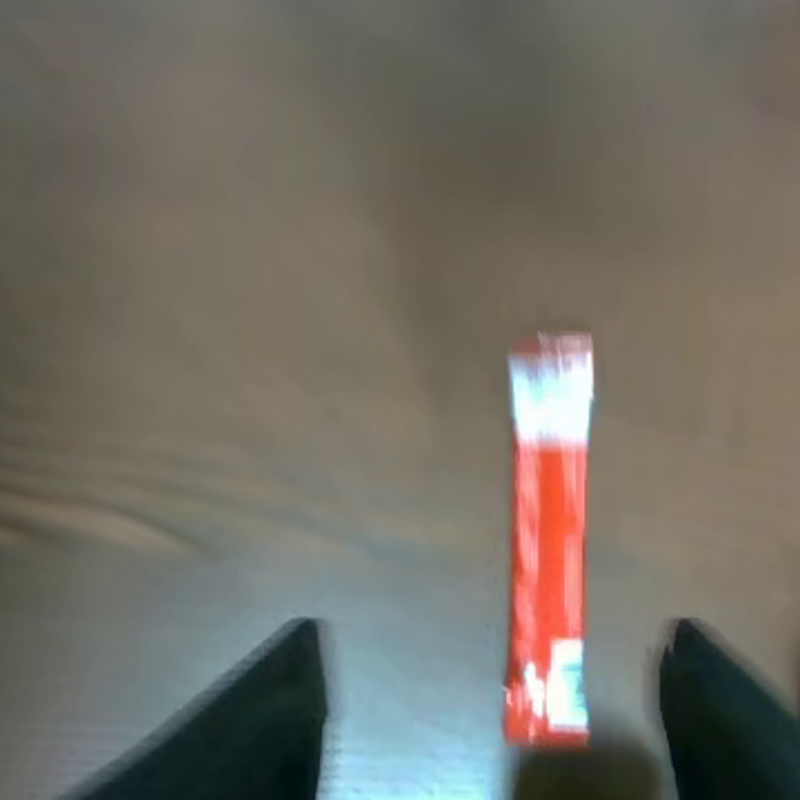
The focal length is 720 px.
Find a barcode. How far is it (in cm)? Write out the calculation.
Pixel: (565, 701)
Edges: (567, 641), (567, 727)
Apparent size = 727 - 641 = 86 px
Physical size ≈ 3.6 cm
Depth = focal length · physical size / apparent size = 720 · 3.6 / 86 = 30.1 cm
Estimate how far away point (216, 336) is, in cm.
30.1
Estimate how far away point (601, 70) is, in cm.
32.9
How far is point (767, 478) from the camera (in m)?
0.32
